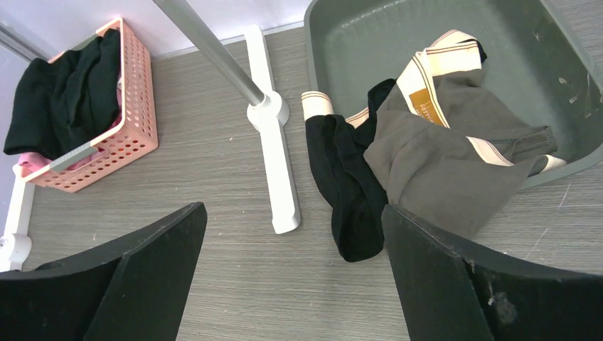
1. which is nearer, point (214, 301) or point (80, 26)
Pretty sure it's point (214, 301).
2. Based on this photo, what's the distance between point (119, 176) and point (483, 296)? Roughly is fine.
Around 578 mm, point to point.
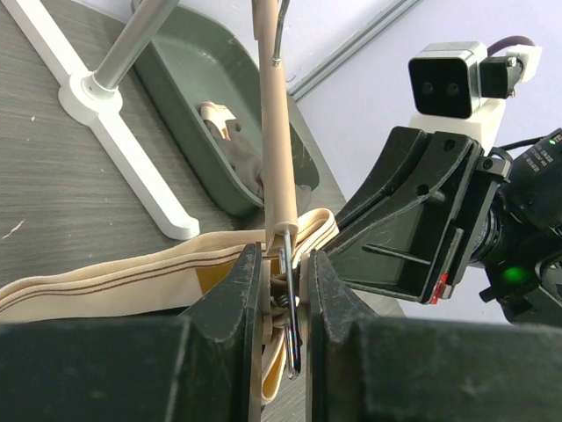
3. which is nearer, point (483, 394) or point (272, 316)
Pretty sure it's point (483, 394).
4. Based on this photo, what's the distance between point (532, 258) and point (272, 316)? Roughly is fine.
Around 234 mm, point to point.
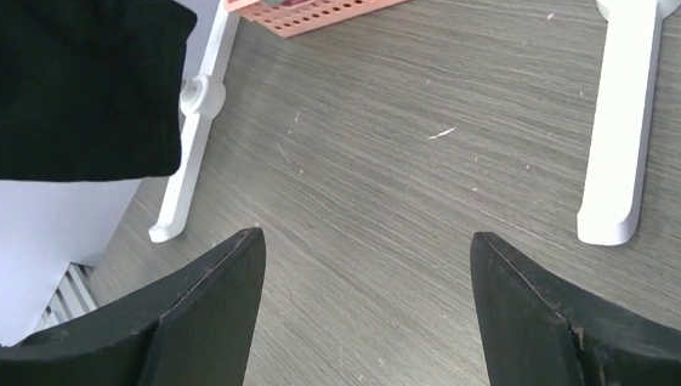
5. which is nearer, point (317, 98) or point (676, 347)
Pretty sure it's point (676, 347).
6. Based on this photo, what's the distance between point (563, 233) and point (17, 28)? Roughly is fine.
Around 435 mm, point to point.
